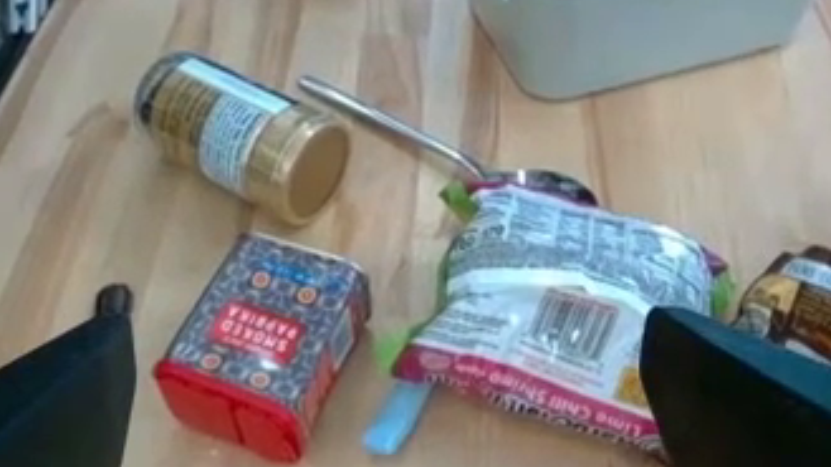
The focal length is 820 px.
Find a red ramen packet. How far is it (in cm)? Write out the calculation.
Pixel: (564, 268)
Opposite edges: (533, 414), (593, 208)
Size in pixels = sqrt((593 - 533)^2 + (414 - 208)^2) = 215 px
Actual size: about 9.3 cm
Distance from the camera = focal length * actual size / size in pixels = 820 * 9.3 / 215 = 35.5 cm
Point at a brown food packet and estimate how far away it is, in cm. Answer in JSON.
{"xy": [817, 309], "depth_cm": 34.5}
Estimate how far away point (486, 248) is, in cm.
34.9
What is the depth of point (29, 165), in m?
0.489
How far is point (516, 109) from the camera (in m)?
0.479
